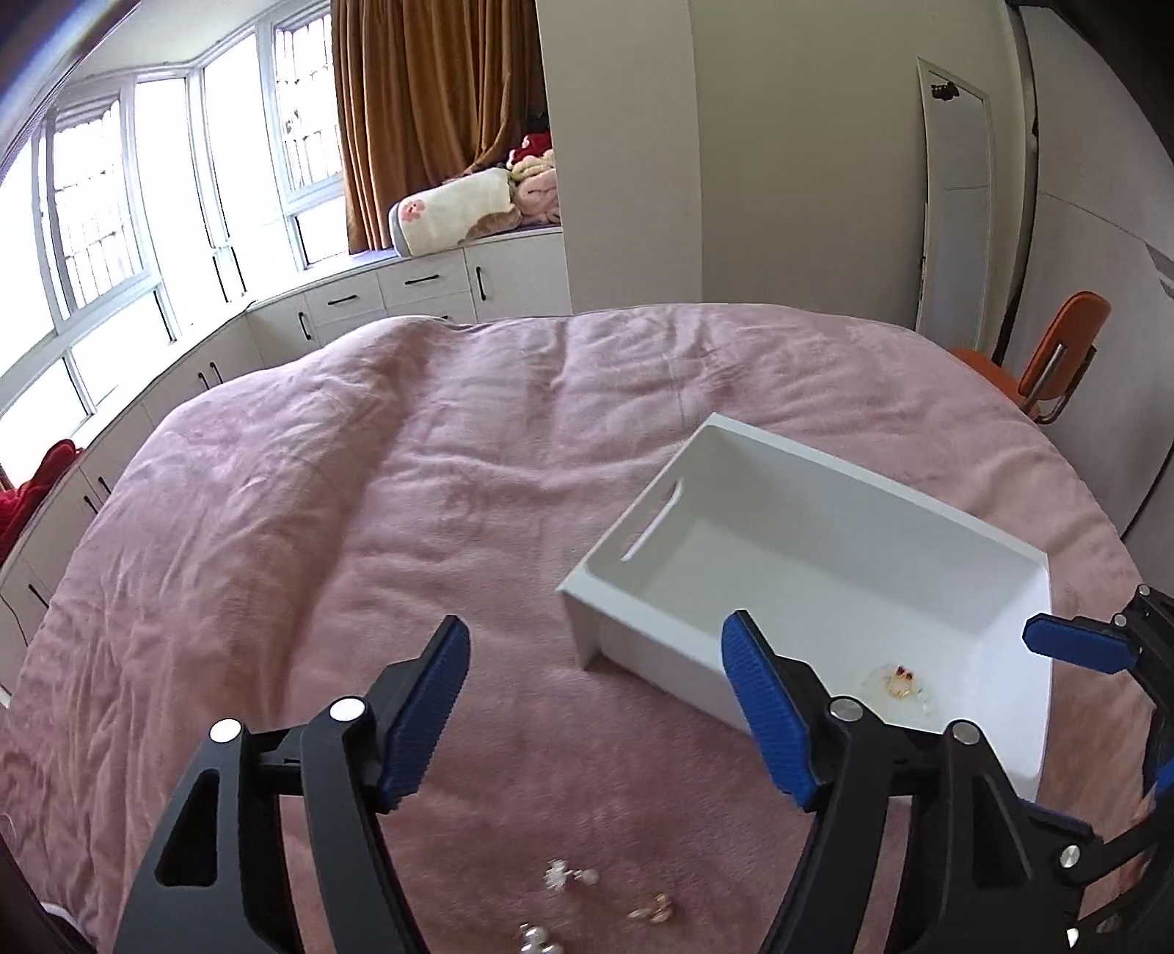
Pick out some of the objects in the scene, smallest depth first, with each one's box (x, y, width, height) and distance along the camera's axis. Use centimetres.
silver earring: [544, 859, 55, 33]; 18.9 cm
white storage box: [559, 415, 492, 383]; 28.9 cm
white rolled blanket: [390, 168, 131, 88]; 122.6 cm
red cloth: [507, 132, 46, 37]; 123.6 cm
white cabinet: [376, 250, 94, 64]; 140.5 cm
white cabinet: [465, 233, 106, 89]; 141.0 cm
white cabinet: [305, 272, 80, 74]; 145.4 cm
white cabinet: [247, 294, 72, 74]; 148.7 cm
white cabinet: [387, 291, 90, 34]; 150.1 cm

